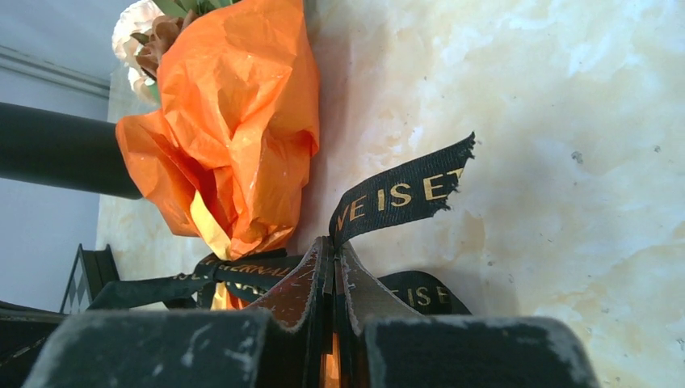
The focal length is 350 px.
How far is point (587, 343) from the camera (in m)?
0.138
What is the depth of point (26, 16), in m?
0.563
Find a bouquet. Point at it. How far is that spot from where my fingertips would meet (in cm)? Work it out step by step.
Where the fingertips would meet: pixel (333, 244), depth ~ 14.9 cm
Bouquet: pixel (220, 149), depth ~ 20.0 cm
Forward = object depth - fingertip depth = 20.0 - 14.9 = 5.1 cm
Right of the fingertips ~ -6.6 cm
Down from the fingertips ~ -4.7 cm
Distance = sqrt(forward**2 + right**2 + down**2) = sqrt(5.1**2 + (-6.6)**2 + (-4.7)**2) = 9.6 cm
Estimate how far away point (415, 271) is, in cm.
19.0
